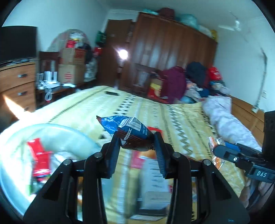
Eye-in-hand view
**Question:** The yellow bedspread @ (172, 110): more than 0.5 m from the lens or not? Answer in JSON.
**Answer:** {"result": true}

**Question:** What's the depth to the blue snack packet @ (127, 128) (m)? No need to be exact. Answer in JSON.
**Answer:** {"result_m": 0.1}

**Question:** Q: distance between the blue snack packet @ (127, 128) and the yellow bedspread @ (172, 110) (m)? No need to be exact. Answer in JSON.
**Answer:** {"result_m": 1.2}

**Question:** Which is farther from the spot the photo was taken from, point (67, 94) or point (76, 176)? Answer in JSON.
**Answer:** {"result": "point (67, 94)"}

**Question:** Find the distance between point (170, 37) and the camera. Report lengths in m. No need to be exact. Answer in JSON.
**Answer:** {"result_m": 1.7}

